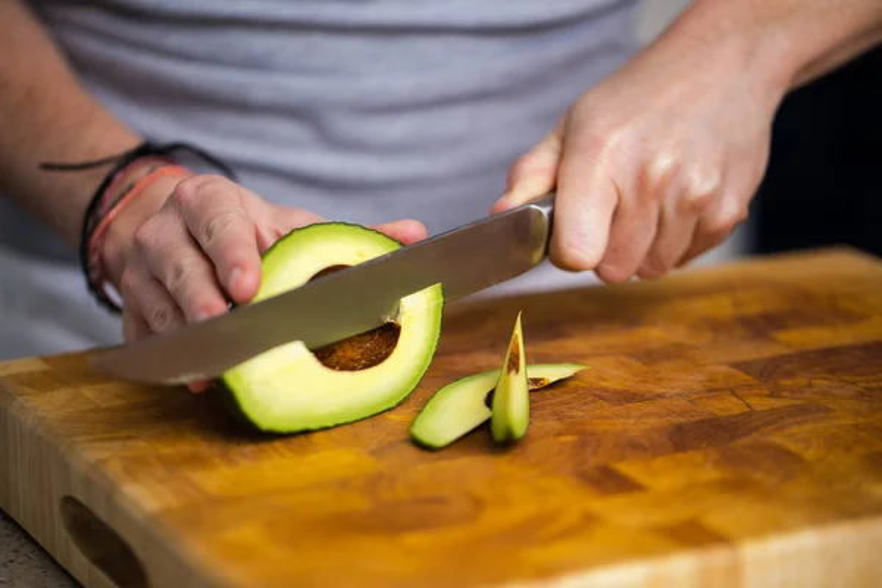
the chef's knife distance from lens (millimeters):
725
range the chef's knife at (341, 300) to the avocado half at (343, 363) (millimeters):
31
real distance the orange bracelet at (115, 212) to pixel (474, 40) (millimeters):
241
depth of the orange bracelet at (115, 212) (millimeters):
800
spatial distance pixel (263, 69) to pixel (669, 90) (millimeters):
215
